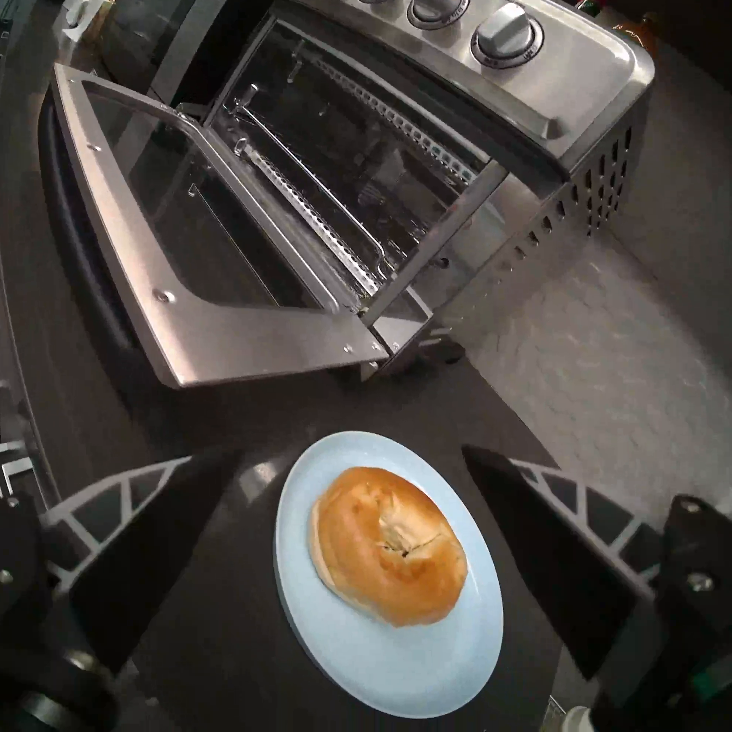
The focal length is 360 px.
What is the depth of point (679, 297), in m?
0.441
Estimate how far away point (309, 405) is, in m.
0.290
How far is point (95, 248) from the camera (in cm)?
20.9
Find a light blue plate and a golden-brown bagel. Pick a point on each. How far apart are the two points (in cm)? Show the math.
Light blue plate: at (418, 672), depth ~ 18.0 cm
Golden-brown bagel: at (385, 550), depth ~ 18.5 cm
Gap in the image plane ~ 8.1 cm
Depth gap = 18.5 - 18.0 = 0.5 cm
Distance = sqrt(gap in the image plane**2 + depth gap**2) = sqrt(8.1**2 + 0.5**2) = 8.1 cm
